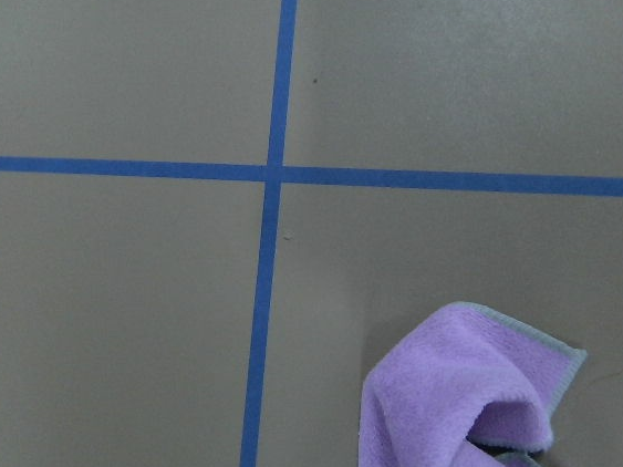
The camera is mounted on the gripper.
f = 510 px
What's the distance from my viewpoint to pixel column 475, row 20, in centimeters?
The camera is 28.9 cm from pixel column 475, row 20.
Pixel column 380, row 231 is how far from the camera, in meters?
I'd estimate 0.292 m.
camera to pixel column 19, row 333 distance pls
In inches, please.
That's 13.4 in.
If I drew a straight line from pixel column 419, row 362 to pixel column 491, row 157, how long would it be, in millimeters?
Around 119 mm, point to point.
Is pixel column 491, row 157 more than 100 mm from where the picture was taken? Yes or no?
Yes.
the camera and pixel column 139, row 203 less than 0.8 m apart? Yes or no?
Yes.
